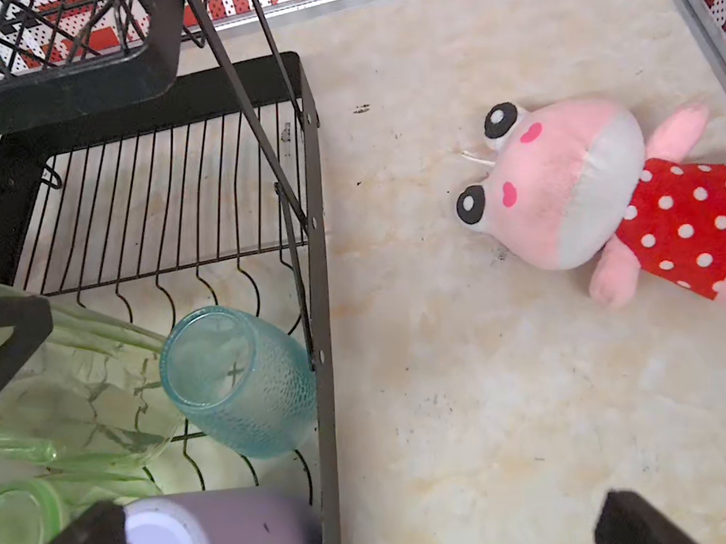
Input: Is the spot at pixel (62,292) less than 7.8in from the camera?
Options: Yes | No
Output: No
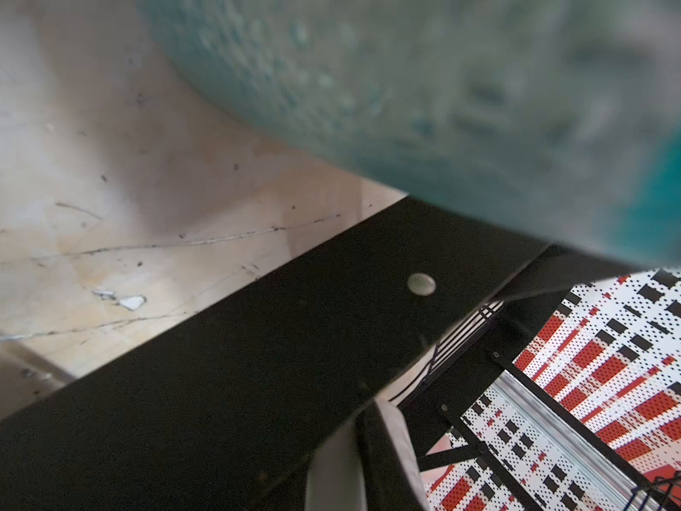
Input: Is the spot at pixel (284,383) less than 6.9in from the camera?
Options: No | Yes
Output: Yes
